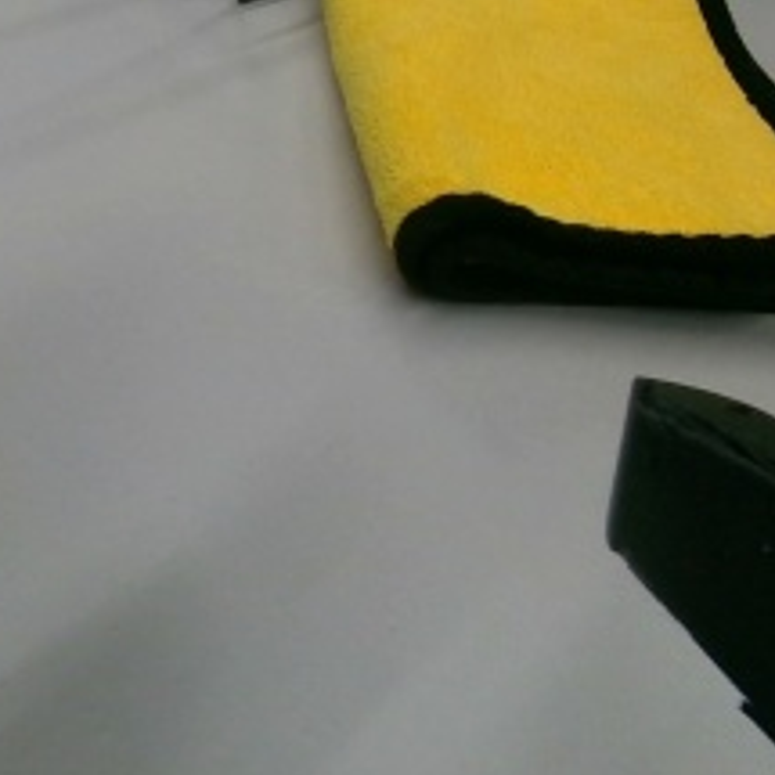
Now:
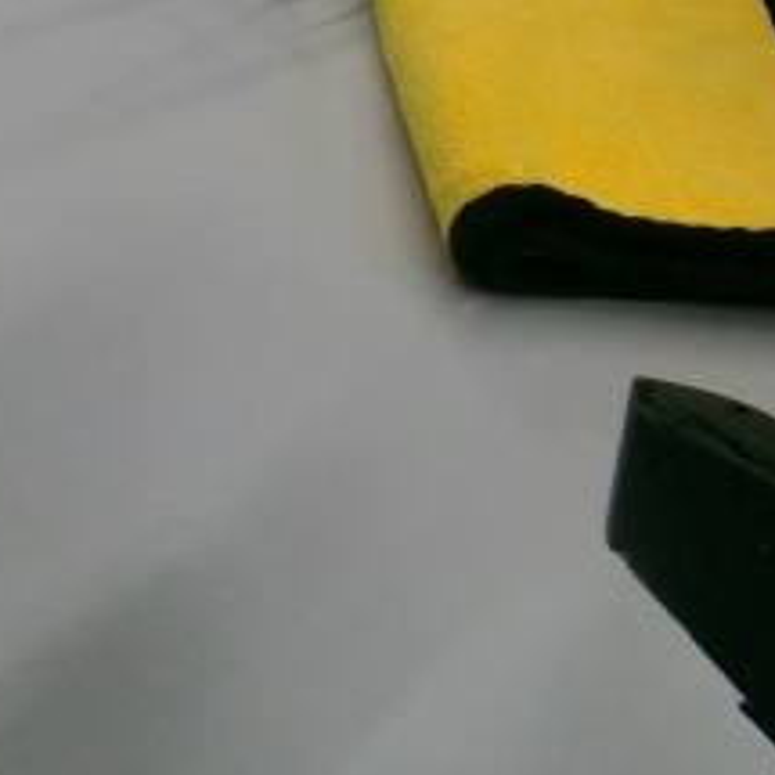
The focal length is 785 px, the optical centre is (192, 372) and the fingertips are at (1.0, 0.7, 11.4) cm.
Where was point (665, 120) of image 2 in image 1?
[604, 129]
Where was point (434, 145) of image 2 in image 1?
[380, 156]
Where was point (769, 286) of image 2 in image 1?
[705, 290]
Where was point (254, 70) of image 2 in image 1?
[205, 80]
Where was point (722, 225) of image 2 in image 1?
[659, 232]
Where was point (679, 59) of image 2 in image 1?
[619, 69]
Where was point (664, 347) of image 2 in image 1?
[606, 351]
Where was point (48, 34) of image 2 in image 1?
[4, 44]
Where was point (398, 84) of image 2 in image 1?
[346, 95]
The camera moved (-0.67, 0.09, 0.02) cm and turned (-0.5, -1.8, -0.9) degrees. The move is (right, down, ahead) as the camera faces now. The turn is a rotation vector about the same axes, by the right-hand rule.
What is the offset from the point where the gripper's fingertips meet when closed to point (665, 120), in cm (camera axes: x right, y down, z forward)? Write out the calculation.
Match in image 1: (604, 129)
Lens distortion: small
Without the rotation = (604, 129) rotated by (0.5, 1.8, 0.9) degrees = (641, 124)
Disparity in x = 641 - 665 = -24 px
Pixels from centre = 641 - 192 = 449 px
Depth = (focal length · move right - pixels from centre · move ahead) / disparity = (785 · (-0.67) - 449 · 0.02) / (-24) = (-525.95 - 8.98) / (-24) = -534.93 / (-24) = 22.3 cm
Right of the camera ≈ 13.6 cm
Down from the camera ≈ -7.2 cm
Offset = (right, down, depth) - fingertips = (13.6, -7.2, 22.3) - (1.0, 0.7, 11.4) = (12.6, -7.9, 10.9) cm
Would closing now pinch that exact spot? no
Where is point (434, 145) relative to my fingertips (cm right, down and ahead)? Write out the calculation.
Match in image 1: (380, 156)
Lens distortion: small
Without the rotation = (380, 156) rotated by (0.5, 1.8, 0.9) degrees = (410, 150)
Disparity in x = 410 - 434 = -24 px
Pixels from centre = 410 - 192 = 218 px
Depth = (focal length · move right - pixels from centre · move ahead) / disparity = (785 · (-0.67) - 218 · 0.02) / (-24) = (-525.95 - 4.36) / (-24) = -530.31 / (-24) = 22.1 cm
Right of the camera = (x - centre x) · depth / focal length = (434 - 192) · 22.1 / 785 = 6.8 cm
Down from the camera = (y - centre y) · depth / focal length = (145 - 372) · 22.1 / 785 = -6.4 cm
Offset = (right, down, depth) - fingertips = (6.8, -6.4, 22.1) - (1.0, 0.7, 11.4) = (5.8, -7.1, 10.7) cm
Would closing now pinch that exact spot? no
